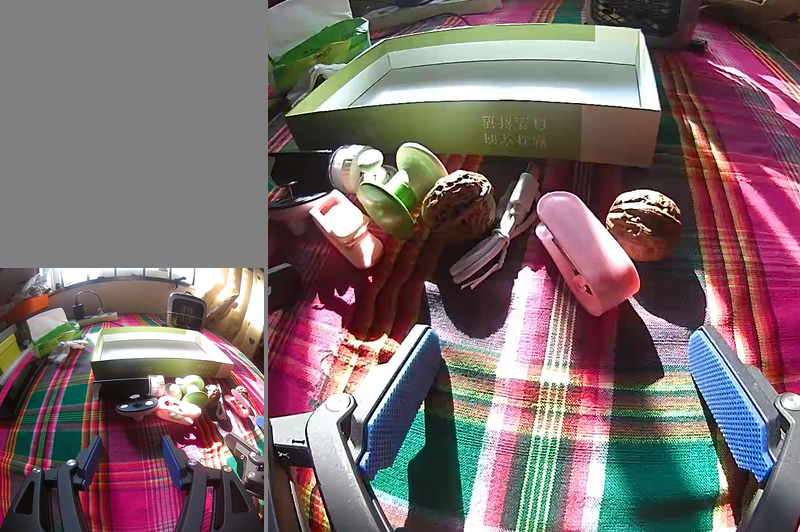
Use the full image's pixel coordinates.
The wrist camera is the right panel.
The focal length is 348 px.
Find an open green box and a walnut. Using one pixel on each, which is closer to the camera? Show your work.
Open green box: at (474, 125), depth: about 16.9 cm
Walnut: at (644, 225), depth: about 12.8 cm
Compare the depths: 12.8 < 16.9
Closer: walnut
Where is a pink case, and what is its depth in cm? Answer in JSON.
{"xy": [589, 249], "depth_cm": 11.8}
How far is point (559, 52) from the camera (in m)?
0.266
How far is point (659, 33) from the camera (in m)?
0.284
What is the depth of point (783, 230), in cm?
15.2
